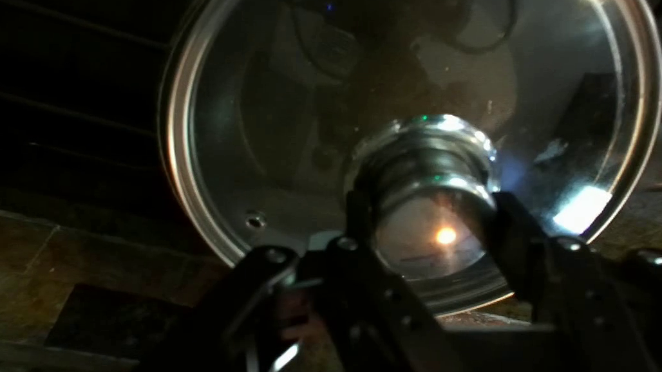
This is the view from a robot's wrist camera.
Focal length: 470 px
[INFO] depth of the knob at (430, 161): 6 inches
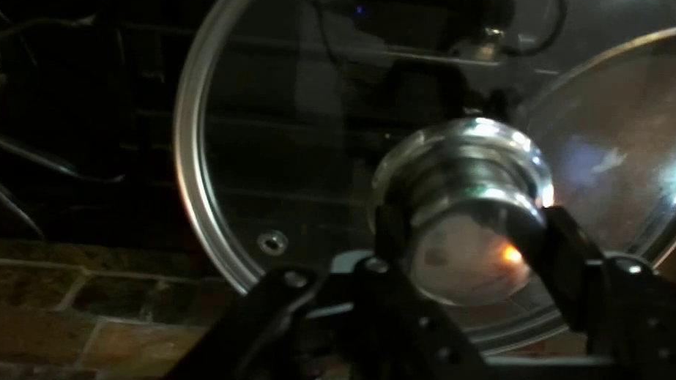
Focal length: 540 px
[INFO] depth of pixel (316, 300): 5 inches
